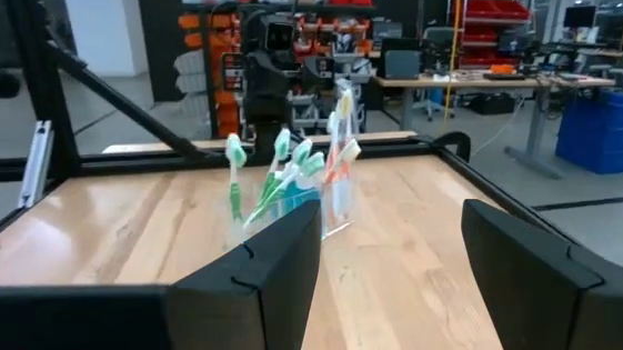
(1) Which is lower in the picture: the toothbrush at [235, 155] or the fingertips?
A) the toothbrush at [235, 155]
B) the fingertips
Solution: B) the fingertips
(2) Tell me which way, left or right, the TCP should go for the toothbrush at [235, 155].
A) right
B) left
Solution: B) left
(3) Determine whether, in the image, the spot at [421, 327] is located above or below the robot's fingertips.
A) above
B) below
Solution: B) below
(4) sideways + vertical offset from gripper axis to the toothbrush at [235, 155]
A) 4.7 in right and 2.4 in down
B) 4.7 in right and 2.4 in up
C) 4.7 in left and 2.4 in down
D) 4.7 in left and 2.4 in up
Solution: C) 4.7 in left and 2.4 in down
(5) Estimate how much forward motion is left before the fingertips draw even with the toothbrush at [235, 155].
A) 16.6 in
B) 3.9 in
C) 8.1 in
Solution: C) 8.1 in
